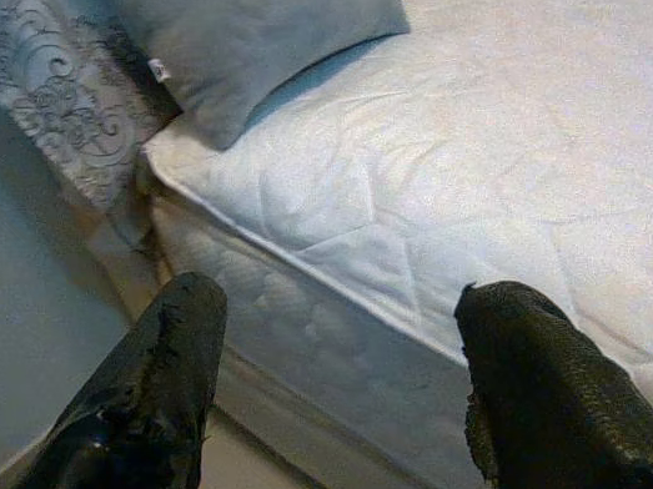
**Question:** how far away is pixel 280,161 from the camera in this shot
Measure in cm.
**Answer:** approx. 52.0 centimetres

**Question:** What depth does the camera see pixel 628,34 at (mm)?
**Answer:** approx. 656 millimetres

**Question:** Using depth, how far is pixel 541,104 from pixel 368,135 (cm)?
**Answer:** approx. 18.7 centimetres

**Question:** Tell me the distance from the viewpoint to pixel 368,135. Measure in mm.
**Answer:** approx. 521 millimetres

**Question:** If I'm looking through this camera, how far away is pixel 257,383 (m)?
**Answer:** approx. 0.703 metres

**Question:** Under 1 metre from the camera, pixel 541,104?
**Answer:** yes

